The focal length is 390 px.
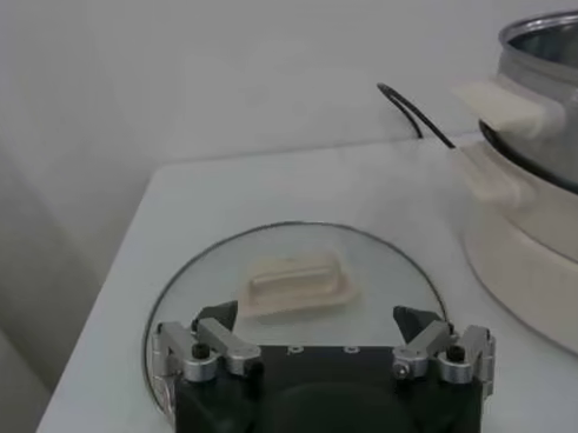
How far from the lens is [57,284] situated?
0.76 m

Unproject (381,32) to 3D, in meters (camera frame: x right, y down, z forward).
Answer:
(0.134, -0.266, 0.557)

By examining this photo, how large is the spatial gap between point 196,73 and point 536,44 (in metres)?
0.43

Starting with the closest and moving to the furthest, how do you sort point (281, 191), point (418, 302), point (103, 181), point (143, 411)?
point (143, 411) → point (418, 302) → point (281, 191) → point (103, 181)

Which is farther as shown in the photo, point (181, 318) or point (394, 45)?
point (394, 45)

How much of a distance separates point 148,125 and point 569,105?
1.774 feet

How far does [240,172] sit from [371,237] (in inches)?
9.54

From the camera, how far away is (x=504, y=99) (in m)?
0.27

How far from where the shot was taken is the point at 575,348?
0.30m

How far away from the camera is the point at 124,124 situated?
599 mm

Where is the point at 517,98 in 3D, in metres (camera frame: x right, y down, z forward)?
(0.162, -0.084, 0.271)

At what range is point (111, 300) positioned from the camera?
400 mm

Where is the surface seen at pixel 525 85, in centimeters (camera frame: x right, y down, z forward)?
(17.0, -9.4, 27.4)

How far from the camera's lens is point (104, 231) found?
2.300ft

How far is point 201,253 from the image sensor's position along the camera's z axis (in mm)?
448

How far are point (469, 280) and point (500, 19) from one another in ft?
1.35

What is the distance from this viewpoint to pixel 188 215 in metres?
0.51

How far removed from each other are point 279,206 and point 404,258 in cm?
17.8

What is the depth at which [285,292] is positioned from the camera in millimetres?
346

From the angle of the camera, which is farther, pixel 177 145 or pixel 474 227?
pixel 177 145

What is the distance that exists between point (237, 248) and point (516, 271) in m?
0.28

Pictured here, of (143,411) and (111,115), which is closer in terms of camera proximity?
(143,411)

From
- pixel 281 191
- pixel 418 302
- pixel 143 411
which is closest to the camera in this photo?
pixel 143 411
